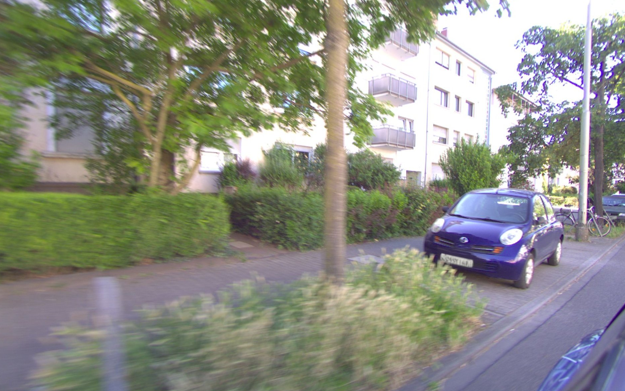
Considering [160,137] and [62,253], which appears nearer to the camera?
[62,253]

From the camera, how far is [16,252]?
12.9 feet

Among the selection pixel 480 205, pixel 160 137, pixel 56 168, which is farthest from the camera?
pixel 56 168

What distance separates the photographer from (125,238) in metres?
4.68

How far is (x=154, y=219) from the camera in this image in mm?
4916

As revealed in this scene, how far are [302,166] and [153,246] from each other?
9.08m

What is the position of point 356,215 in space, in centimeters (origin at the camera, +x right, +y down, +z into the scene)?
(113, 49, 845)

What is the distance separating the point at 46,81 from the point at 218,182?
8679 millimetres

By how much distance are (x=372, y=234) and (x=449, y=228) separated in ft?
10.7

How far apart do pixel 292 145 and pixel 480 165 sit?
7.94 m

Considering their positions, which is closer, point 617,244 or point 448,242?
point 448,242

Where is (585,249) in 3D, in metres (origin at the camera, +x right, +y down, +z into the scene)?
(7.26, 1.38, 8.92)

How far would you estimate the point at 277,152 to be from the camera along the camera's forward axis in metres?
14.4

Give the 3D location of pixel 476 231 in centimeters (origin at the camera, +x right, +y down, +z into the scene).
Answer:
(268, 55, 543)

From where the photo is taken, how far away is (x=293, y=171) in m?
12.9

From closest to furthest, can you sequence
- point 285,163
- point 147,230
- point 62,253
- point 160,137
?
point 62,253
point 147,230
point 160,137
point 285,163

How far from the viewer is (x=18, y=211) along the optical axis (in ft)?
12.8

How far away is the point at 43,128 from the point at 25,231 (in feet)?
23.9

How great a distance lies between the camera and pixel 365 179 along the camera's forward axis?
1430 cm

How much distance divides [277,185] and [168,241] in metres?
8.04

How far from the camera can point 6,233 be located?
382 centimetres

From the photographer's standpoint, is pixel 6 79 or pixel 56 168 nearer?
pixel 6 79

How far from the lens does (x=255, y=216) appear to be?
25.0ft
